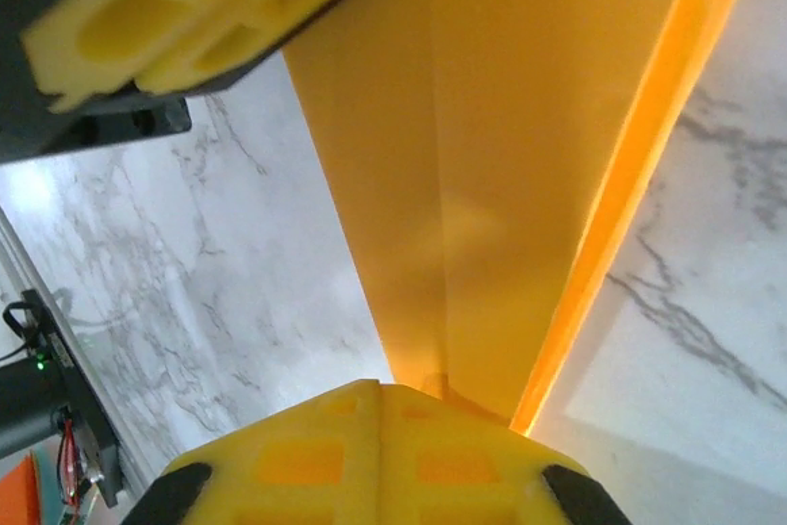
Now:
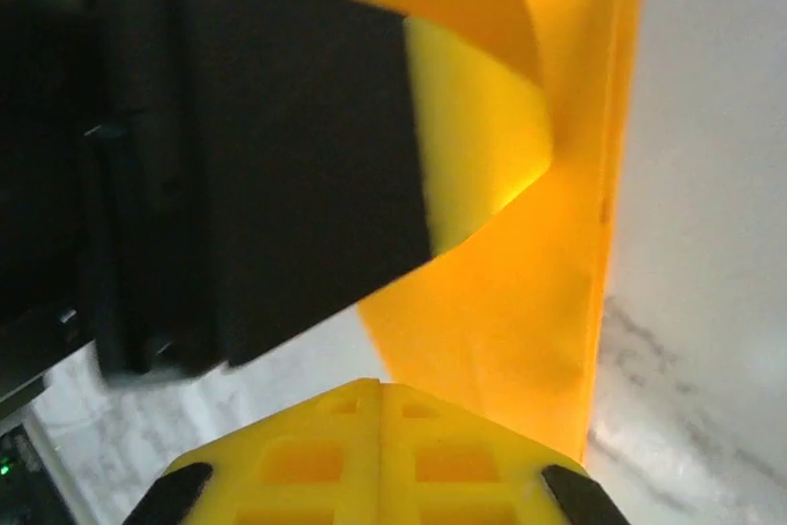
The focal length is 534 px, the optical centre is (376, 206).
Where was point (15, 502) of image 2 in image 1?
[52, 395]
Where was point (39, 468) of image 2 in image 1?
[73, 364]
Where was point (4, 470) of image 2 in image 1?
[40, 365]
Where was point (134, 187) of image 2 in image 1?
out of view
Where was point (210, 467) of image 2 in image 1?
on the gripper
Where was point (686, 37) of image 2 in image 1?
out of view
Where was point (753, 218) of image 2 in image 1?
out of view
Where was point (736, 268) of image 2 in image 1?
out of view
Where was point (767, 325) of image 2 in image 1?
out of view
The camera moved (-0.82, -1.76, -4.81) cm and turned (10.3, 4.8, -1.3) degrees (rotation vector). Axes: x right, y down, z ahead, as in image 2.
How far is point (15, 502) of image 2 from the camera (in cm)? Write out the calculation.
In image 1: (52, 395)
Lens distortion: small
Without the rotation = (52, 395) rotated by (-10.3, -4.8, 1.3) degrees = (-52, 518)
Disparity in x = -52 − 15 = -67 px
Pixels from centre = -52 − 376 = -428 px
Depth = (focal length × move right − pixels from centre × move ahead) / disparity = (534 × (-0.82) − (-428) × (-4.81)) / (-67) = (-437.88 − 2058.68) / (-67) = -2496.56 / (-67) = 37.3 cm
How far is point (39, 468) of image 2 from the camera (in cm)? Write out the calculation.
In image 1: (73, 364)
Lens distortion: small
Without the rotation = (73, 364) rotated by (-10.3, -4.8, 1.3) degrees = (-21, 480)
Disparity in x = -21 − 39 = -60 px
Pixels from centre = -21 − 376 = -397 px
Depth = (focal length × move right − pixels from centre × move ahead) / disparity = (534 × (-0.82) − (-397) × (-4.81)) / (-60) = (-437.88 − 1909.57) / (-60) = -2347.45 / (-60) = 39.1 cm
